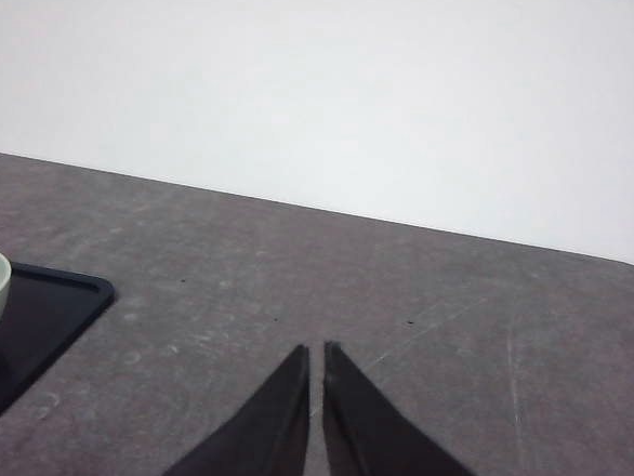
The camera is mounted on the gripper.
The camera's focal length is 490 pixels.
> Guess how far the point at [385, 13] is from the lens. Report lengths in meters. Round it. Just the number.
0.63
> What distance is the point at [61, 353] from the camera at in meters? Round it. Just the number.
0.35
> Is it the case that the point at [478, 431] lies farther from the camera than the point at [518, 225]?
no
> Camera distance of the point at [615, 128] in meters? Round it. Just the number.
0.65
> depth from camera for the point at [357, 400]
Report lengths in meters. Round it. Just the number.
0.09
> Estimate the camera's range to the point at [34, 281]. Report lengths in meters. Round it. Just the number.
0.43
